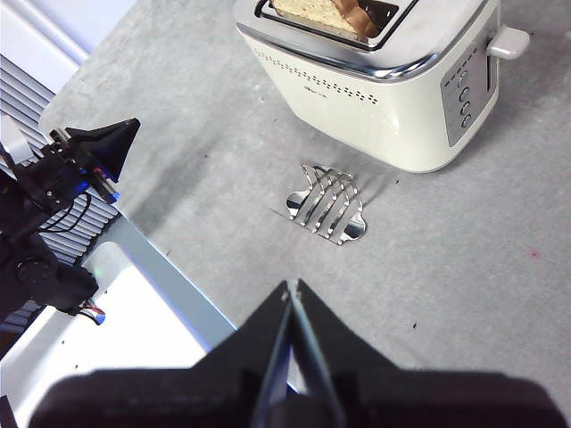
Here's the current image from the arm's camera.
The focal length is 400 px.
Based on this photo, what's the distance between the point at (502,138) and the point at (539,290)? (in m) 0.165 metres
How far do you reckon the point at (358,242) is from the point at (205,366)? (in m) 0.390 metres
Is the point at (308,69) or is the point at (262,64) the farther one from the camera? The point at (262,64)
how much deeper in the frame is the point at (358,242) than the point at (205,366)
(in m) 0.379 metres
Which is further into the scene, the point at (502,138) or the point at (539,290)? The point at (502,138)
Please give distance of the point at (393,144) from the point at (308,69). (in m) 0.112 metres
